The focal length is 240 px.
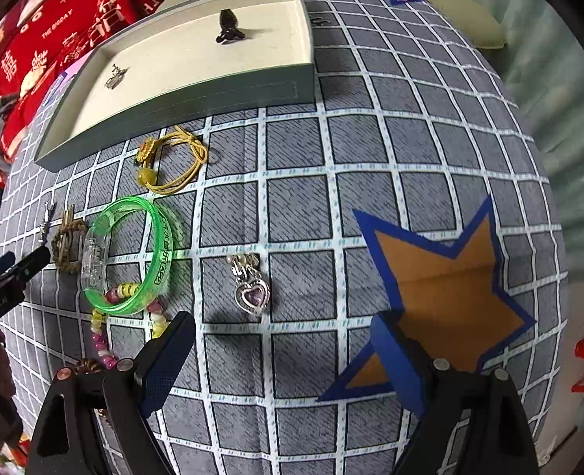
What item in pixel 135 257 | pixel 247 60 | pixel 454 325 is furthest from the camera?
pixel 247 60

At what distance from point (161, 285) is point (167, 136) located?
4.11 inches

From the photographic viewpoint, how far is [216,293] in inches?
4.91

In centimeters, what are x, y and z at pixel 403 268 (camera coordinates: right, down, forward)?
(6.0, 1.6, 12.0)

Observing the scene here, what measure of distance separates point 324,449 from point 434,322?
98 mm

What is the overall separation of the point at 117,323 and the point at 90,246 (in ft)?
0.181

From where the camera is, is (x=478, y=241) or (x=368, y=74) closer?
(x=478, y=241)

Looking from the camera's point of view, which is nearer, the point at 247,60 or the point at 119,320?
the point at 119,320

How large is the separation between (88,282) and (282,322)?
128mm

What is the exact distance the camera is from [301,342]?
0.381ft

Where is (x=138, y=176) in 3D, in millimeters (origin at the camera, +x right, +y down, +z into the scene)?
(-102, -42, 134)

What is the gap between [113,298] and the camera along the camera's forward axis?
0.123m

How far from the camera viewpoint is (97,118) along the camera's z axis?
16.9 cm

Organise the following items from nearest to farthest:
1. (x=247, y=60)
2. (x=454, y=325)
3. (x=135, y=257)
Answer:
1. (x=454, y=325)
2. (x=135, y=257)
3. (x=247, y=60)

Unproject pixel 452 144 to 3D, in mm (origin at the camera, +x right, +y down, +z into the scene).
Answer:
(113, -66, 134)

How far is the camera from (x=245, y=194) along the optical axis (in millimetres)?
135

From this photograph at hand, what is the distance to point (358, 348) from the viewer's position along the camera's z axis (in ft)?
0.371

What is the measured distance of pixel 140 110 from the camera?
127 millimetres

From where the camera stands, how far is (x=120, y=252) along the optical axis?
13.5 cm

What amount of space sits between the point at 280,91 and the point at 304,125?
28 mm

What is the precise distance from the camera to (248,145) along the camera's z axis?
0.142 m

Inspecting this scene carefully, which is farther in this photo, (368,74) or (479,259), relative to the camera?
(368,74)
